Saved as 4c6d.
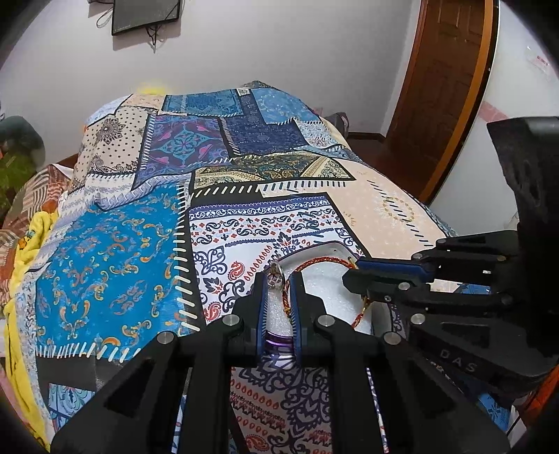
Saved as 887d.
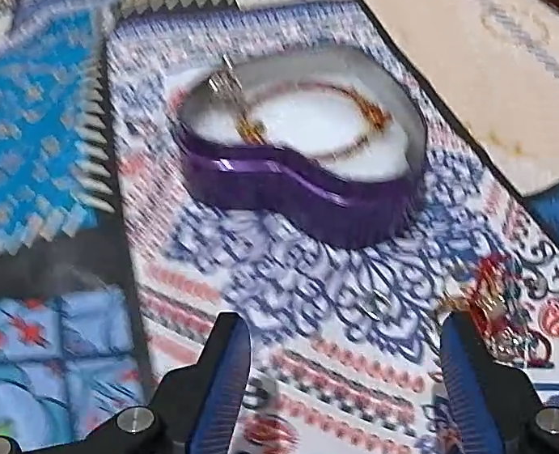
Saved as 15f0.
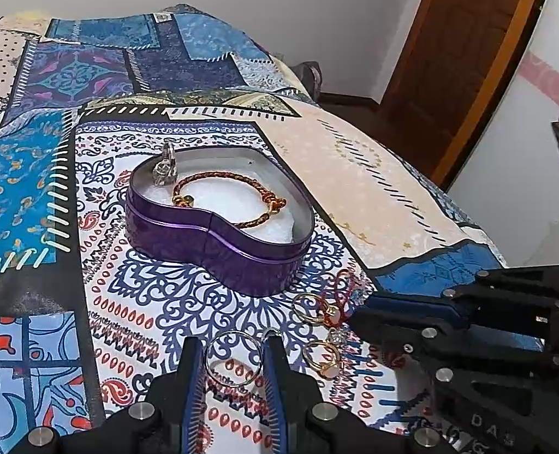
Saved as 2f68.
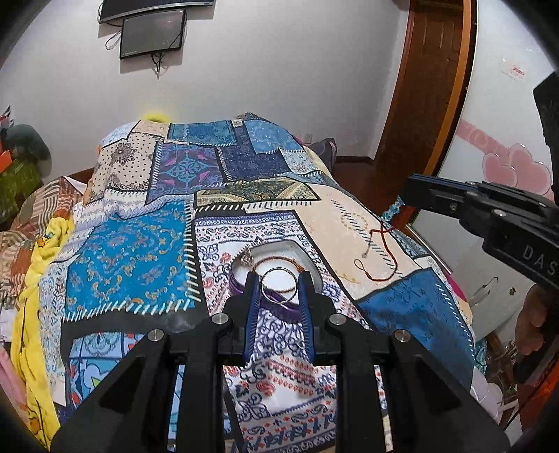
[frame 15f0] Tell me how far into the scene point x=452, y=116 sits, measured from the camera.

1667mm

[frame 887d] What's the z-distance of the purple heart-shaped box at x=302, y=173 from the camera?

178mm

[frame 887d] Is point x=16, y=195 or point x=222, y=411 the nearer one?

point x=222, y=411

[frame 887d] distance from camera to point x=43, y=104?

271mm

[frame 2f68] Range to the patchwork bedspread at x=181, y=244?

279mm

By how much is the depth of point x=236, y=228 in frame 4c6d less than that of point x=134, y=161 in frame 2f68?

280mm

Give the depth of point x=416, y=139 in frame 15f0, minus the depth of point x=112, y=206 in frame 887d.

1720mm

